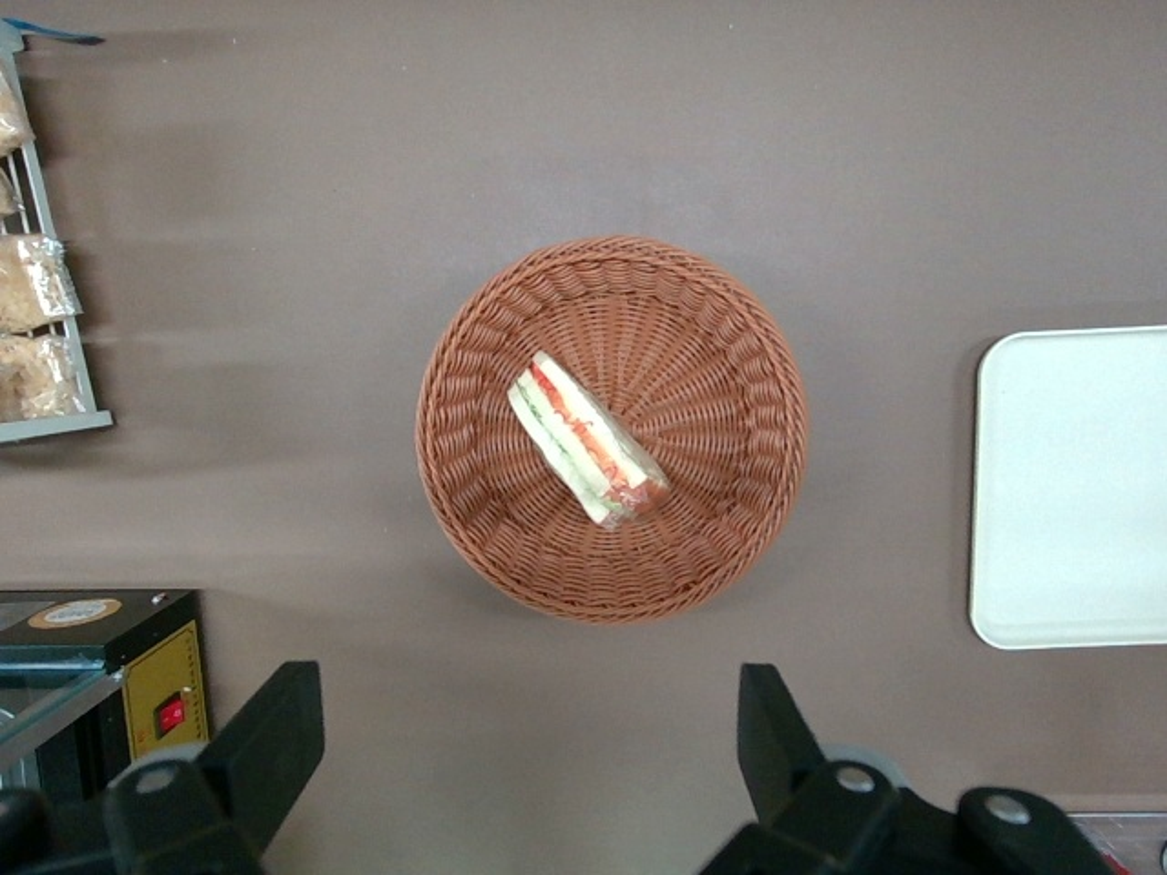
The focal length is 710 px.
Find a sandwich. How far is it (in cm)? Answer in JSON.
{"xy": [584, 440], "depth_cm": 48.6}
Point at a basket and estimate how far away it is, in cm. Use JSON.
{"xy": [730, 513], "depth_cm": 56.5}
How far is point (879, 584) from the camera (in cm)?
59.7
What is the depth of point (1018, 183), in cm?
54.8
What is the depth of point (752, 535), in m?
0.54
